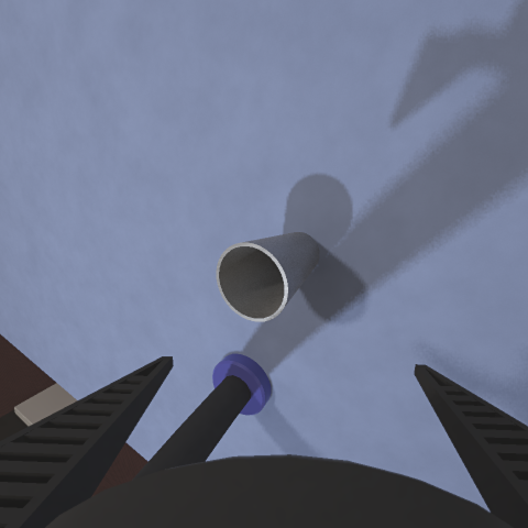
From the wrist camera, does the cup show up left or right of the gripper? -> left
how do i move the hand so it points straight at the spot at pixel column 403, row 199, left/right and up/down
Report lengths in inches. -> right by 3.9 and up by 2.4
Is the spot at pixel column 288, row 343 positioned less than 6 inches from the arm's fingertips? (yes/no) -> no
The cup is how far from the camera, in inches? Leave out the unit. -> 11.2
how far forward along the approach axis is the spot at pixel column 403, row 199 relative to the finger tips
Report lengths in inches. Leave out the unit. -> 6.6
